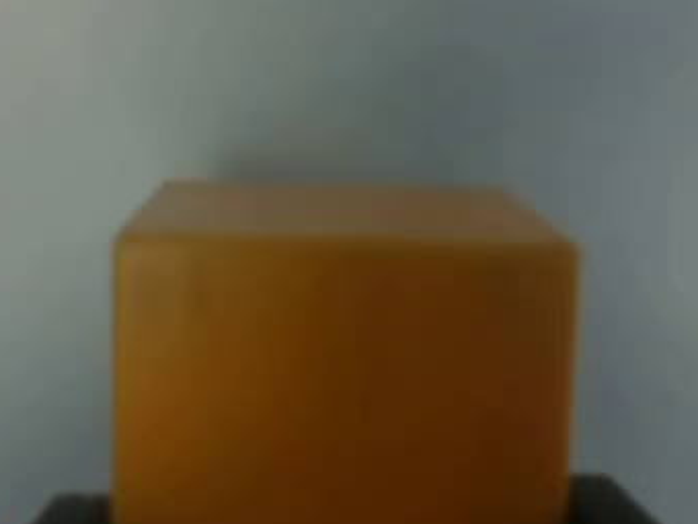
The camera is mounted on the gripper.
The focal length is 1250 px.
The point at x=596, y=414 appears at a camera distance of 0.19 m.
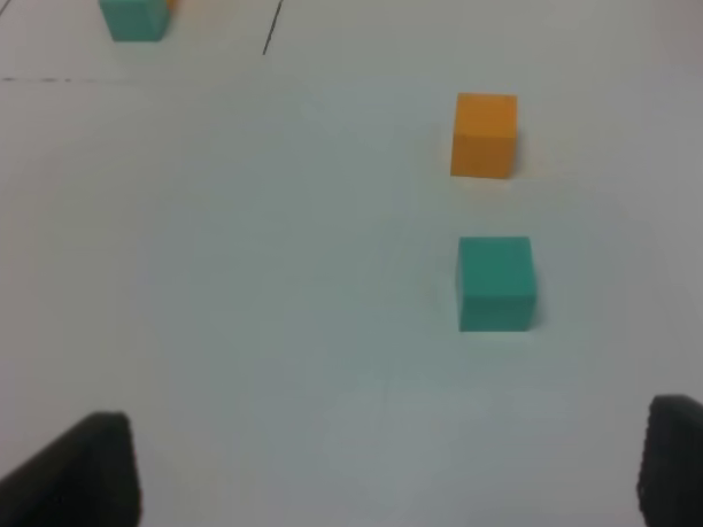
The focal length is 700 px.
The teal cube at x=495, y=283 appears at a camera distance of 0.38 m.
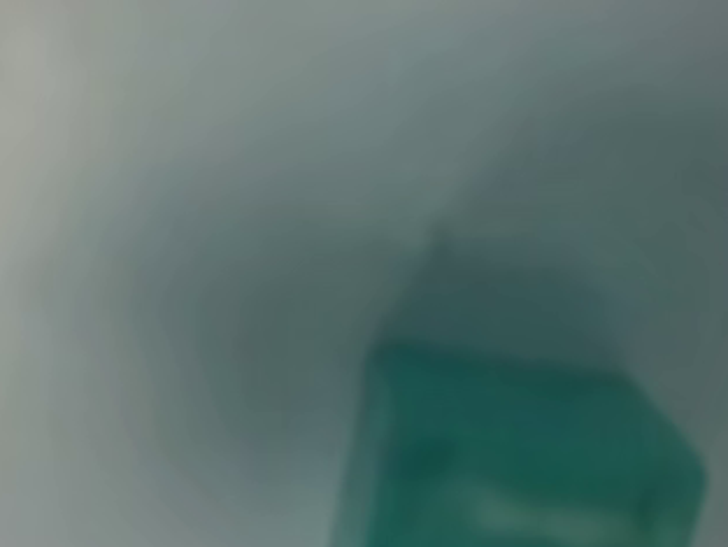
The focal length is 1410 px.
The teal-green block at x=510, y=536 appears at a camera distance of 0.17 m.
